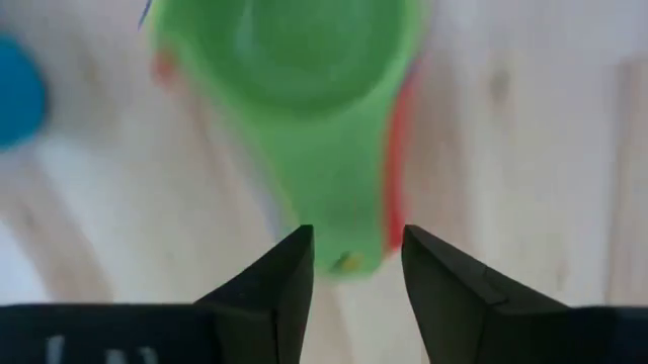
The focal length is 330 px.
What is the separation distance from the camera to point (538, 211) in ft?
0.56

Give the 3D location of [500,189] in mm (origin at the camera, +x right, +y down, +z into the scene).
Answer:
(88, 2, 169)

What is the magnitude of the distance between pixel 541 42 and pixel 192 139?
171mm

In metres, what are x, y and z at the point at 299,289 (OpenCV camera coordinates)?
(-0.007, 0.025, 0.078)

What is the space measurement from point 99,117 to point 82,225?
0.210 ft

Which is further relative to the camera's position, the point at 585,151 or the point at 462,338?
the point at 585,151

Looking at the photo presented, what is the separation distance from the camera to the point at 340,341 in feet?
0.66

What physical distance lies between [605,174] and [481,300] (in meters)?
0.15

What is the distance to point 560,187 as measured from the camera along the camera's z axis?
167mm

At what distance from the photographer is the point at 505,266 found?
18.2 centimetres

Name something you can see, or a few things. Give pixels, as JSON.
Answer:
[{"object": "green handle", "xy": [339, 238]}]

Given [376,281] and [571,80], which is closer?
[571,80]

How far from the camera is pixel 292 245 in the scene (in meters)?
0.09

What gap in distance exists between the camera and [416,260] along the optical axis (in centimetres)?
9.0

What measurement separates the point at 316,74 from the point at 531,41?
9.8cm

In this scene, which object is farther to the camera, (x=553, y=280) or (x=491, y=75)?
(x=553, y=280)

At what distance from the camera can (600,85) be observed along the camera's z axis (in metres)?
0.15

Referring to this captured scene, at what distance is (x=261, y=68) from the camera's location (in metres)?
0.15
